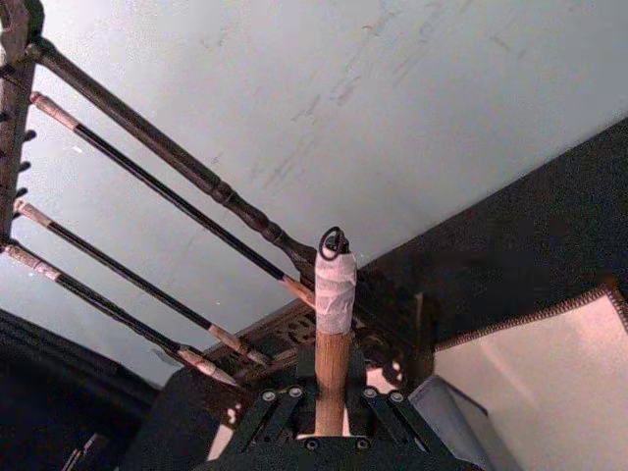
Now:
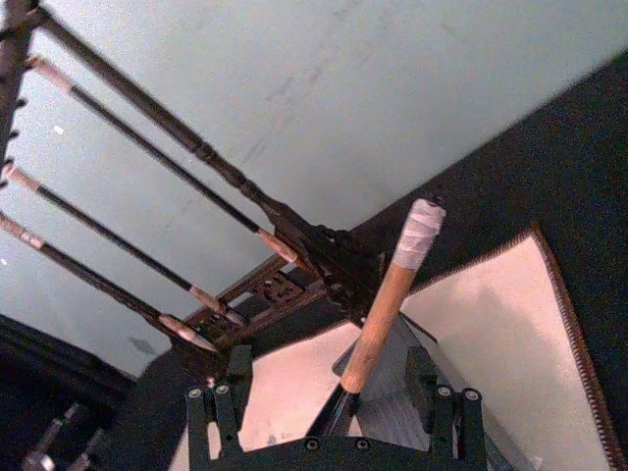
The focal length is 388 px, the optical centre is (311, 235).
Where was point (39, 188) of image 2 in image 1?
[51, 224]
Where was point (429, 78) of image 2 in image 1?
[475, 97]
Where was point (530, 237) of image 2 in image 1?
[605, 297]
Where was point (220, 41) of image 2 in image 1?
[241, 58]
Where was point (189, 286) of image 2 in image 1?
[208, 324]
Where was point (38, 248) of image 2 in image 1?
[53, 280]
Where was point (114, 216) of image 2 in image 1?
[135, 234]
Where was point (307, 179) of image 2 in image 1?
[335, 201]
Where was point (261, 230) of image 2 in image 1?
[285, 276]
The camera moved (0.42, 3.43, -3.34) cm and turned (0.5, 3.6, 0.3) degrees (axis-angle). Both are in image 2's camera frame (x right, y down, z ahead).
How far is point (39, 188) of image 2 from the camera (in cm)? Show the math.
Match in image 1: (51, 224)
Lens distortion: small
Corrected for the turn = (51, 224) rotated by (-0.5, -3.6, -0.3) degrees = (14, 228)
Disparity in y = 228 - 188 = 40 px
Pixels from centre = 228 - 235 = -7 px
Depth = (focal length * move down - pixels from centre * move ahead) / disparity = (388 * 3.43 - (-7) * (-3.34)) / 40 = (1330.84 - 23.38) / 40 = 1307.46 / 40 = 32.7 cm
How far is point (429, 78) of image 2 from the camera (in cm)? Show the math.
Match in image 1: (475, 97)
Lens distortion: small
Corrected for the turn = (475, 97) rotated by (-0.5, -3.6, -0.3) degrees = (446, 103)
Disparity in y = 103 - 78 = 25 px
Pixels from centre = 103 - 235 = -132 px
Depth = (focal length * move down - pixels from centre * move ahead) / disparity = (388 * 3.43 - (-132) * (-3.34)) / 25 = (1330.84 - 440.88) / 25 = 889.96 / 25 = 35.6 cm
